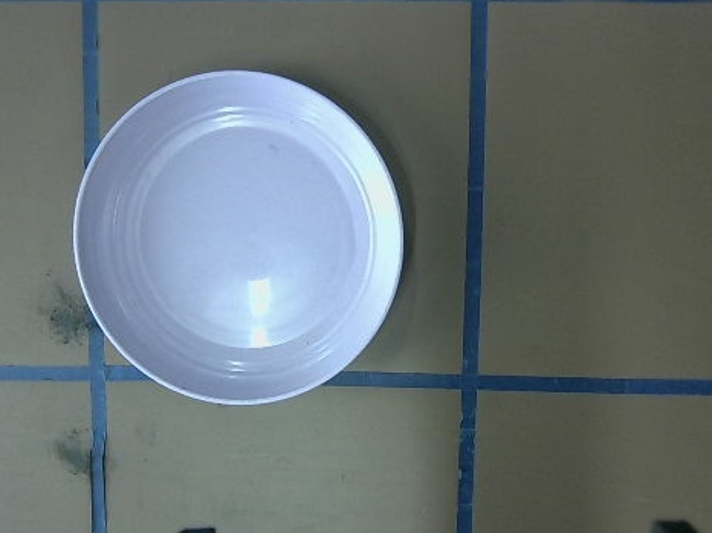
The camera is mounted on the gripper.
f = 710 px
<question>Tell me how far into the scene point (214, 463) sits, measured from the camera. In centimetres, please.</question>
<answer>Estimated at 46.4 cm.</answer>
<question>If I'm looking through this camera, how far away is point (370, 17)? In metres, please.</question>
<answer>Roughly 0.435 m.</answer>
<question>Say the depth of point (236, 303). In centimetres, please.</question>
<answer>Around 45.2 cm.</answer>
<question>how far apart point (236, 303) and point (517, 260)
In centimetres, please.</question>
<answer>That's roughly 18.0 cm.</answer>
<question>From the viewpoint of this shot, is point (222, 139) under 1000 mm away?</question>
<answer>Yes</answer>
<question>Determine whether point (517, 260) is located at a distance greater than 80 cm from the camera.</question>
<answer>No</answer>
